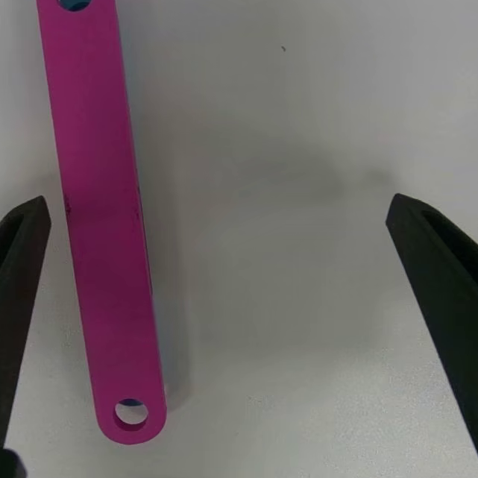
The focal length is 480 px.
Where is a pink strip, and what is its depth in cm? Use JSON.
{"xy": [80, 33], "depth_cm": 12.2}
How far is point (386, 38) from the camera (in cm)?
13.5
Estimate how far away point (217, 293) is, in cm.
14.3
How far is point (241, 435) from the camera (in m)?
0.15
